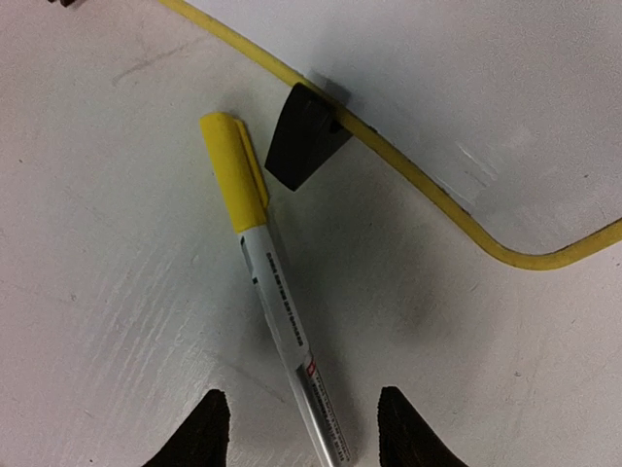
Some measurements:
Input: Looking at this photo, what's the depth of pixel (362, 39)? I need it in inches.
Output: 3.0 inches.
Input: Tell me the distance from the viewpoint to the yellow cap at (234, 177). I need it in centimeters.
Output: 10.7 centimeters.
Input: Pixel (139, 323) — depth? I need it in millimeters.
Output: 112 millimeters.
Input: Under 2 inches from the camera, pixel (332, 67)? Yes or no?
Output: No.
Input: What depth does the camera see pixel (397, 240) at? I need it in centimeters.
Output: 11.5 centimeters.
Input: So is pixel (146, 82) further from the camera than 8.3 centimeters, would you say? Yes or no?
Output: Yes.
